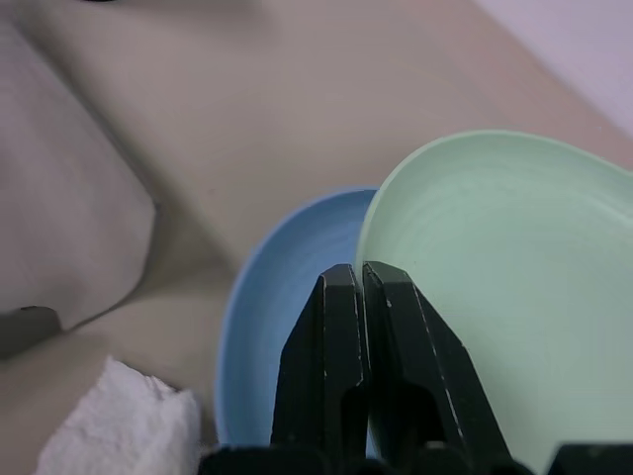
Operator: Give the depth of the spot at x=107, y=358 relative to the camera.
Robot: about 14.3 centimeters
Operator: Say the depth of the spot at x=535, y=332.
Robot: about 13.6 centimeters
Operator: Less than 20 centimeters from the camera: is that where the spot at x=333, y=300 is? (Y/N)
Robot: Y
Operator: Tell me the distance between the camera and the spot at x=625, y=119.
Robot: about 45.6 centimeters
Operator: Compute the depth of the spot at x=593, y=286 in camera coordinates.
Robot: about 15.2 centimeters
